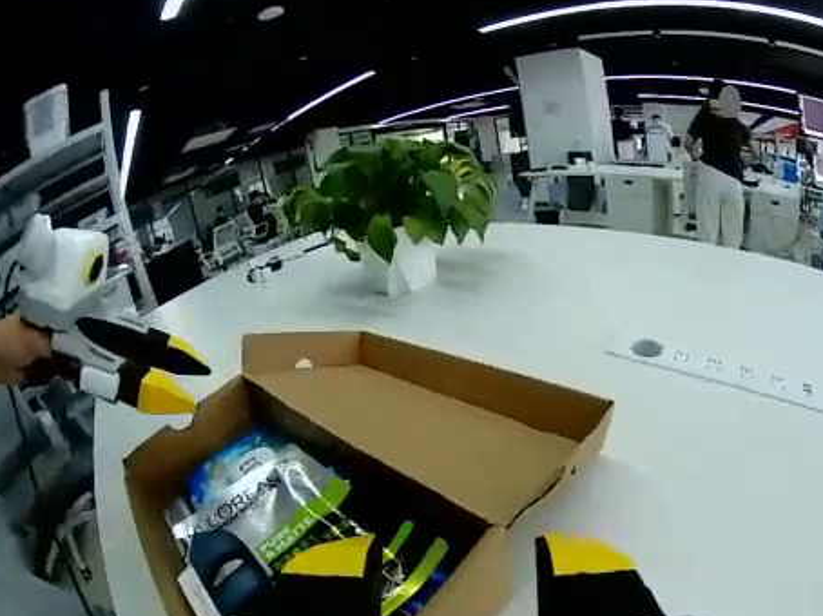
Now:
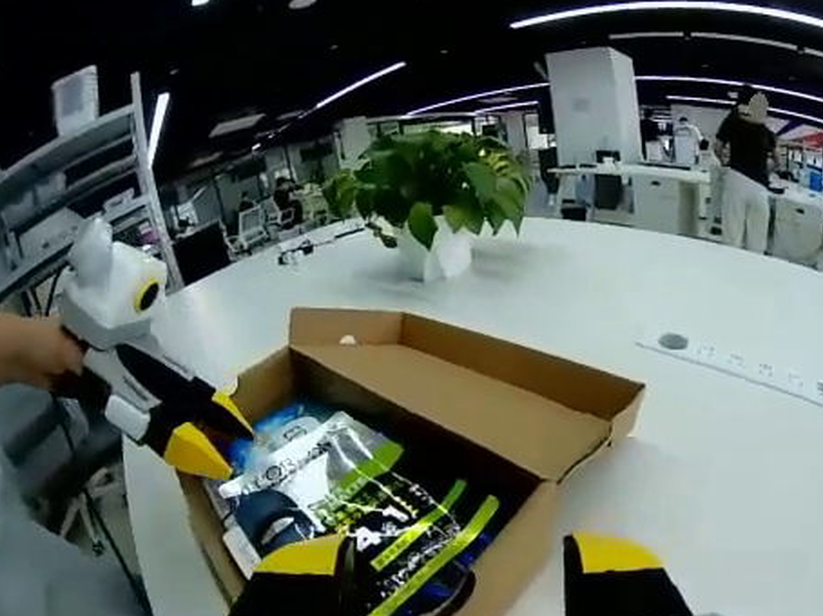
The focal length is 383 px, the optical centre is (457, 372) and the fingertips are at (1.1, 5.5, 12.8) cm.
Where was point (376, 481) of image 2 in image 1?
[324, 519]
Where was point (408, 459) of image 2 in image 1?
[355, 498]
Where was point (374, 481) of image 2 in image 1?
[322, 519]
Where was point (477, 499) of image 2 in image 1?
[425, 542]
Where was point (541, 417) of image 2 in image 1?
[503, 441]
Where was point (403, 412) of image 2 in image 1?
[347, 447]
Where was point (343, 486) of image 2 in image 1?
[291, 526]
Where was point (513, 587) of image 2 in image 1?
out of view
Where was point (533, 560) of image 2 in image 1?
[490, 601]
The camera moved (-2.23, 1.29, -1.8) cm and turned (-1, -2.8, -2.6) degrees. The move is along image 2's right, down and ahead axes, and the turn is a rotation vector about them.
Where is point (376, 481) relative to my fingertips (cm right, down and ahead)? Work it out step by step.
In image 1: (324, 519)
Lens distortion: too large to triangulate
Depth by eye ≈ 22.6 cm
Right of the camera ≈ -5.0 cm
Down from the camera ≈ 6.7 cm
Offset = (right, down, depth) − fingertips = (-5.0, 6.7, 22.6) − (1.1, 5.5, 12.8) = (-6.1, 1.2, 9.8) cm
Would the fingertips close on that exact spot? no
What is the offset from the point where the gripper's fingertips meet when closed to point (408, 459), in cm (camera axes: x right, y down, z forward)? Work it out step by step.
In image 1: (355, 498)
Lens distortion: too large to triangulate
Depth by eye ≈ 23.8 cm
Right of the camera ≈ -3.1 cm
Down from the camera ≈ 5.6 cm
Offset = (right, down, depth) − fingertips = (-3.1, 5.6, 23.8) − (1.1, 5.5, 12.8) = (-4.2, 0.1, 11.0) cm
Would the fingertips close on that exact spot? no
